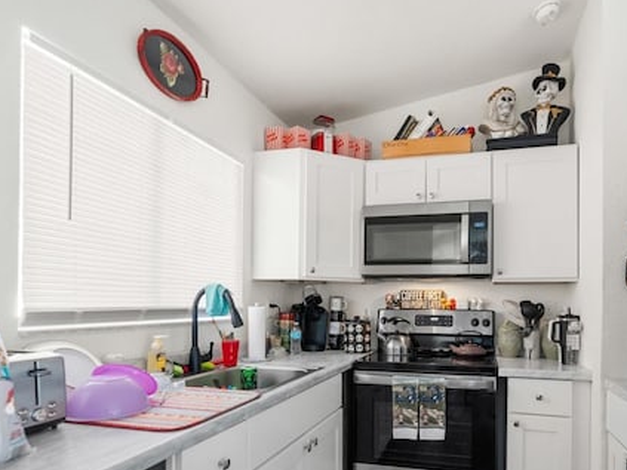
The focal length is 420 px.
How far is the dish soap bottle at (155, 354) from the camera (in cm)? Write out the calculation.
Endpoints: (156, 335), (156, 373)
Actual size ≈ 15.8 cm
Size in pixels = 373 - 335 = 38 px
Distance = focal length * actual size / size in pixels = 420 * 15.8 / 38 = 174.6 cm
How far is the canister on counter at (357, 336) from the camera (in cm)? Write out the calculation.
Endpoints: (357, 316), (357, 353)
Actual size ≈ 23.8 cm
Size in pixels = 353 - 316 = 37 px
Distance = focal length * actual size / size in pixels = 420 * 23.8 / 37 = 270.2 cm
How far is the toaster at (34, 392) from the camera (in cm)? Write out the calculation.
Endpoints: (37, 351), (37, 430)
Actual size ≈ 18.8 cm
Size in pixels = 430 - 351 = 79 px
Distance = focal length * actual size / size in pixels = 420 * 18.8 / 79 = 99.9 cm
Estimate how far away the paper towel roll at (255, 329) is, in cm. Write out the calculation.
Endpoints: (258, 303), (255, 361)
Actual size ≈ 31.9 cm
Size in pixels = sqrt((258 - 255)^2 + (361 - 303)^2) = 58 px
Distance = focal length * actual size / size in pixels = 420 * 31.9 / 58 = 231.0 cm
